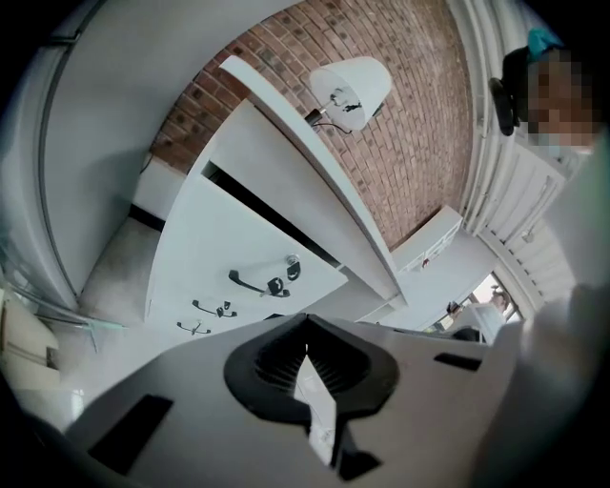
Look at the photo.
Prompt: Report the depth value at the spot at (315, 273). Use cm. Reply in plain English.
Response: The range from the camera to the spot at (315, 273) is 24.0 centimetres.

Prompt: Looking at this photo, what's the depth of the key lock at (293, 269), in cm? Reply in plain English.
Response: From the look of it, the key lock at (293, 269) is 18.6 centimetres from the camera.

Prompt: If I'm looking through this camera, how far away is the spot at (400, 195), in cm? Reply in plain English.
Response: The spot at (400, 195) lies at roughly 107.8 centimetres from the camera.

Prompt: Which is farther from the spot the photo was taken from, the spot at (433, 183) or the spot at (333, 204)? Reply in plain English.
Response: Comparing how far the spot at (433, 183) and the spot at (333, 204) are from the camera, the farther is the spot at (433, 183).

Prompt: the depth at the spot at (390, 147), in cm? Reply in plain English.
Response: From the viewpoint of this photo, the spot at (390, 147) is 74.0 centimetres away.

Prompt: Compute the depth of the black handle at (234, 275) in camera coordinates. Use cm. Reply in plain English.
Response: In camera coordinates, the black handle at (234, 275) has a depth of 18.5 centimetres.

